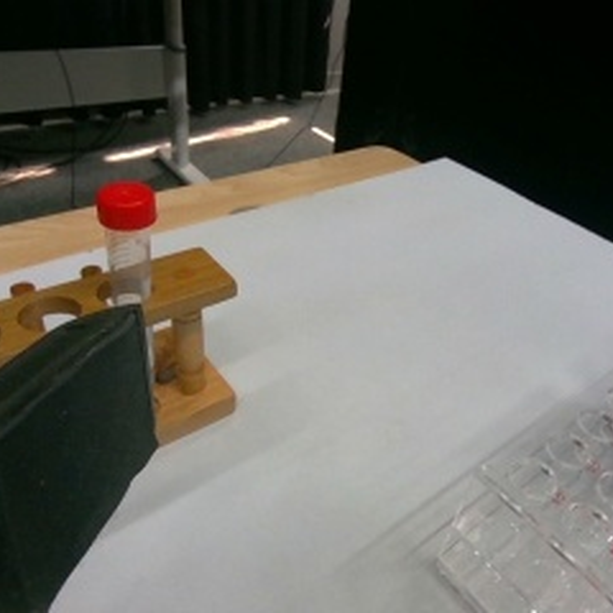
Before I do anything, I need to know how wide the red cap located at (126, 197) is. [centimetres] about 2 centimetres
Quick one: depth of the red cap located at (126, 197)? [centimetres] about 21 centimetres
